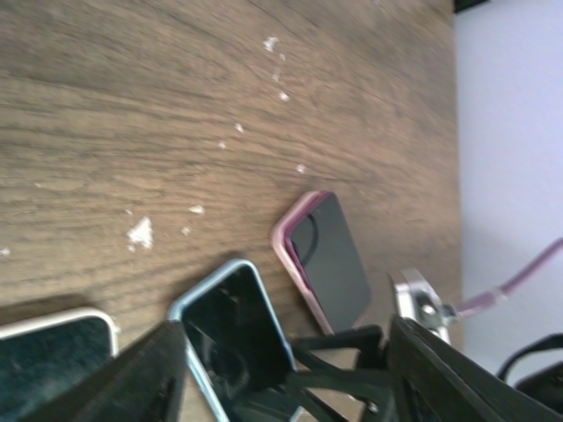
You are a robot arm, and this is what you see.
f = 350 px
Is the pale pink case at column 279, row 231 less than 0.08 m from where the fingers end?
Nope
